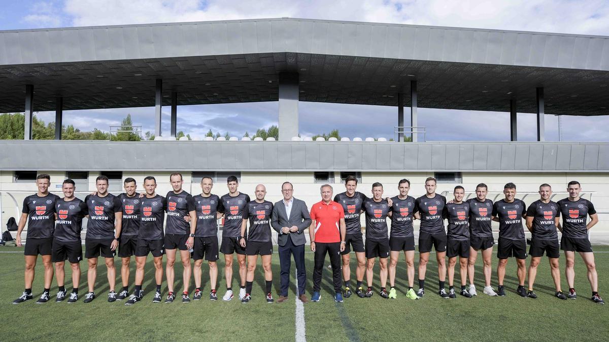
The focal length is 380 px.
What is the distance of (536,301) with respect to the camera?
20.9 ft

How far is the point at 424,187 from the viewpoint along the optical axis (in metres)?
17.2

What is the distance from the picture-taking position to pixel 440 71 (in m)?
17.6

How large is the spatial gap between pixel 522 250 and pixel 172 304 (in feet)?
19.9

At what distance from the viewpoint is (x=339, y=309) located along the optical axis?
19.6 feet

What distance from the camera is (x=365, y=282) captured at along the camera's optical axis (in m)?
7.77

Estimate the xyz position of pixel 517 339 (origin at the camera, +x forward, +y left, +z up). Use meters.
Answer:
(4.74, -2.65, -2.09)

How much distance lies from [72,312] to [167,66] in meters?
13.4

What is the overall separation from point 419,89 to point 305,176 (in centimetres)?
904

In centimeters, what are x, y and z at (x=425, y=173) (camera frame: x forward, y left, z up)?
(1709, -540, -11)

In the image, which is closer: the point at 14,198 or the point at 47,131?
the point at 14,198

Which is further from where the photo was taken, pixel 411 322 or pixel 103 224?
pixel 103 224

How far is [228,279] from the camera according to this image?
21.5ft

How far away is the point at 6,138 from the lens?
41.8 m

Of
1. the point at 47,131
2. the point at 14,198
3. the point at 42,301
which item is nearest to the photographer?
the point at 42,301

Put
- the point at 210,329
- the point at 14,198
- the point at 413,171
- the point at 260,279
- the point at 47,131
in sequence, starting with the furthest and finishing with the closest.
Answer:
1. the point at 47,131
2. the point at 413,171
3. the point at 14,198
4. the point at 260,279
5. the point at 210,329

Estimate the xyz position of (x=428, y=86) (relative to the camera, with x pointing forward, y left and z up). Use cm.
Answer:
(2038, -659, 452)

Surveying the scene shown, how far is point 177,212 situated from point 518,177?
16.1 metres

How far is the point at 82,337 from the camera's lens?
15.6 ft

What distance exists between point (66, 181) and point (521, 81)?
19814mm

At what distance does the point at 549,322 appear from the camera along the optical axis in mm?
5352

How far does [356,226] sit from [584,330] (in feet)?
11.3
